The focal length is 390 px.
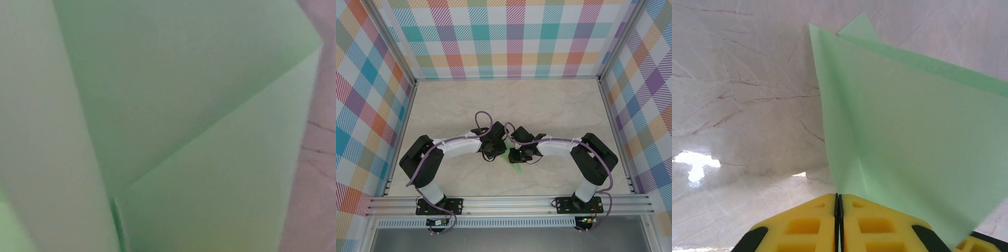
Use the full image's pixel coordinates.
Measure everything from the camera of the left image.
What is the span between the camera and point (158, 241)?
0.286ft

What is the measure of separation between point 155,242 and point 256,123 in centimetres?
3.5

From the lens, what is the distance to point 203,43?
0.07 m

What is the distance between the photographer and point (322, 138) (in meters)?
0.07

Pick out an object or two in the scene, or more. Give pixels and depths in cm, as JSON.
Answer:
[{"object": "paper sheet", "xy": [173, 54], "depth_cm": 7.7}]

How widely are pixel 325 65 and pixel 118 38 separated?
3.9cm

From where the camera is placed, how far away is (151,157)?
0.08m

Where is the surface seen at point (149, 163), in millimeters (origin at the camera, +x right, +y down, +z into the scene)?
(-4, 8, 84)

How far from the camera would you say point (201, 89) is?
7.7 cm

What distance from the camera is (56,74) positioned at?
0.263 feet

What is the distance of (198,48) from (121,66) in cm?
1.6

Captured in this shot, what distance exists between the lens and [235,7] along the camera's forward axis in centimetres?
7.2

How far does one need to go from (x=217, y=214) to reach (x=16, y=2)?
0.06 metres

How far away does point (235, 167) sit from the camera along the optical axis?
79 millimetres

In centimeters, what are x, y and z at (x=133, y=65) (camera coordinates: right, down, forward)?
(-0.7, -1.2, 7.9)
